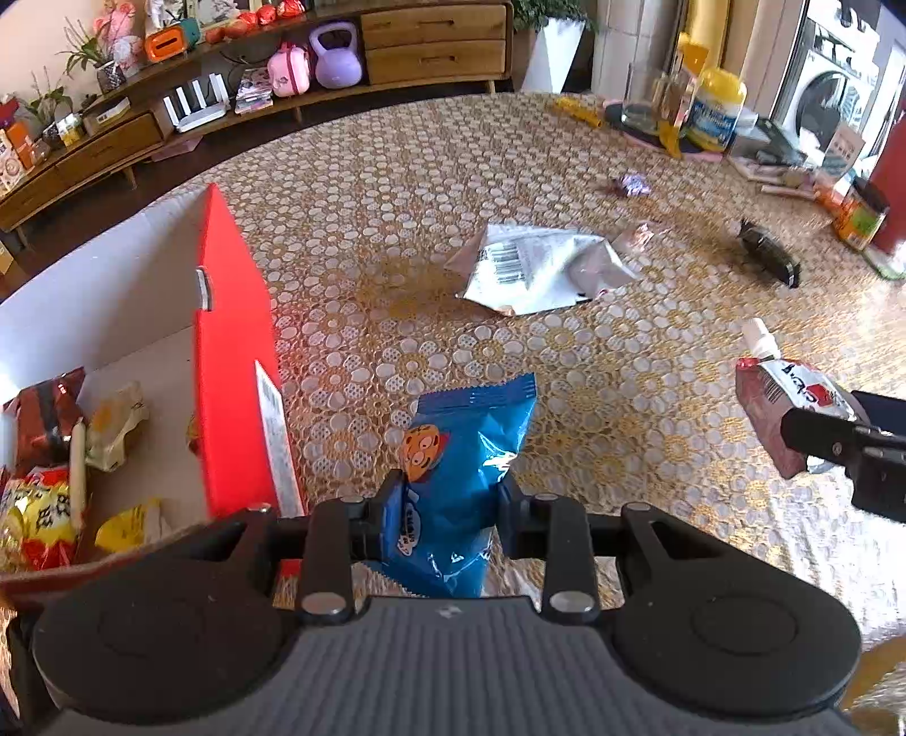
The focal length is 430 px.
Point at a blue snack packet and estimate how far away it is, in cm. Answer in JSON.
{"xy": [460, 452], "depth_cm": 13.7}
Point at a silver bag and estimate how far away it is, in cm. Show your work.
Pixel: (538, 266)
Endpoints: (539, 311), (542, 228)
Size in pixels = sqrt((542 - 539)**2 + (311 - 228)**2) = 83 px
True size ~ 5.5 cm
Distance from the camera = focal length * true size / size in pixels = 430 * 5.5 / 83 = 28.5 cm
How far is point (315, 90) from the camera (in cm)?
125.6
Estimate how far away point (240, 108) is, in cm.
120.8
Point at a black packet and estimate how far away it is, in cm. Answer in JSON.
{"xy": [770, 257], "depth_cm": 28.9}
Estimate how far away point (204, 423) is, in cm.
12.5
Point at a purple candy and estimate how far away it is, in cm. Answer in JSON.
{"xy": [631, 184], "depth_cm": 34.7}
